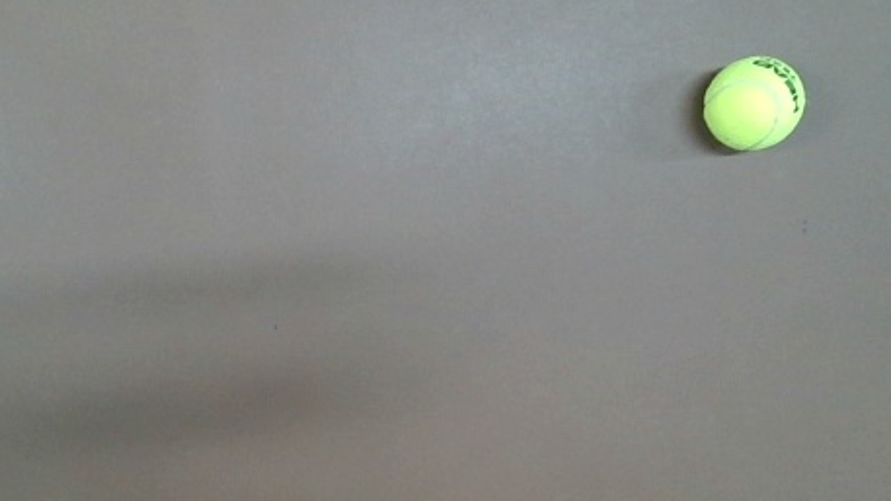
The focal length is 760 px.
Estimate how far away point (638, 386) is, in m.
0.63
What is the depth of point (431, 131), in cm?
59.0
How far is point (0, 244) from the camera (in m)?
0.61
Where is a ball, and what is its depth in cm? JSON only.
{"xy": [755, 98], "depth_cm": 52.5}
